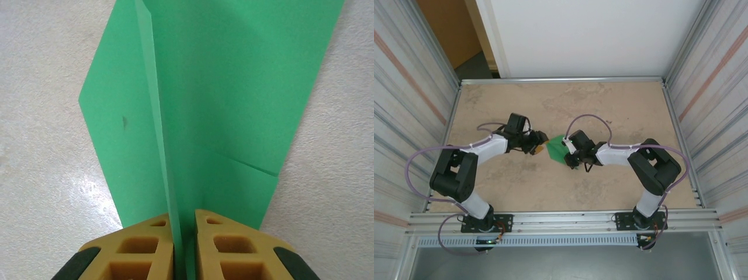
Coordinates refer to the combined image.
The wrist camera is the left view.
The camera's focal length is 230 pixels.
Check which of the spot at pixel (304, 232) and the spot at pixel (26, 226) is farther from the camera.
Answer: the spot at pixel (26, 226)
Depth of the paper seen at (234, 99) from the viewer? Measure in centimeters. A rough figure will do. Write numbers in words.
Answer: nine centimetres
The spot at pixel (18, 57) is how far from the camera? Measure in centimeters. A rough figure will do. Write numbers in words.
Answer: twelve centimetres
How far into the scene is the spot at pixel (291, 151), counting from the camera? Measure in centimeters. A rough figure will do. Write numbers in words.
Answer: nine centimetres
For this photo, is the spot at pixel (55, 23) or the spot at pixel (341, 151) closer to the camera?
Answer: the spot at pixel (341, 151)
